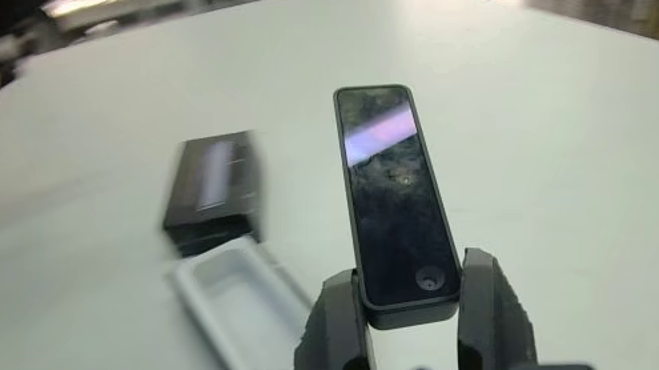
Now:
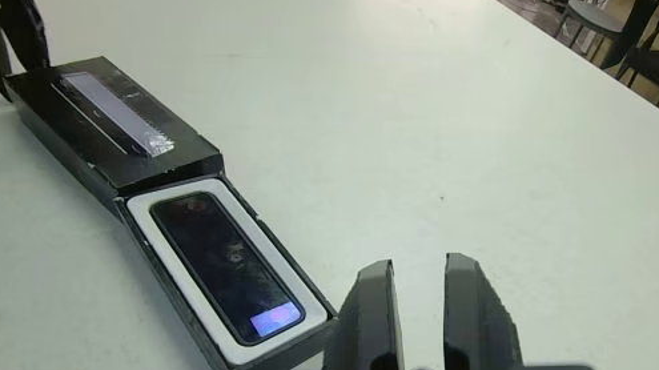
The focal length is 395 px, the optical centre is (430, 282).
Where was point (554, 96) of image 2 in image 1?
[580, 76]
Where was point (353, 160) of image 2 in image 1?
hidden
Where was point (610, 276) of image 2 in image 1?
[655, 248]
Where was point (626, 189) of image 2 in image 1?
out of view
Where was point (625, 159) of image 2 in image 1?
out of view
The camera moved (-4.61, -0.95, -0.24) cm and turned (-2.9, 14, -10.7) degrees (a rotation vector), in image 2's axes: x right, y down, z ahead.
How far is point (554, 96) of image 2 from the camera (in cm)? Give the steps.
Match in image 1: (580, 76)
Lens distortion: small
Without the rotation = (580, 76) rotated by (2.9, -14, 10.7) degrees = (515, 87)
Shift in x = 515 - 554 = -39 px
Pixels from centre = 515 - 430 = 85 px
Depth = (focal length * move right - pixels from centre * move ahead) / shift = (395 * (-4.61) - 85 * (-0.24)) / (-39) = (-1820.95 - (-20.4)) / (-39) = -1800.55 / (-39) = 46.2 cm
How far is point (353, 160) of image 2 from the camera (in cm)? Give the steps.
Match in image 1: hidden, so can't triangulate
Estimated depth ~ 28.5 cm
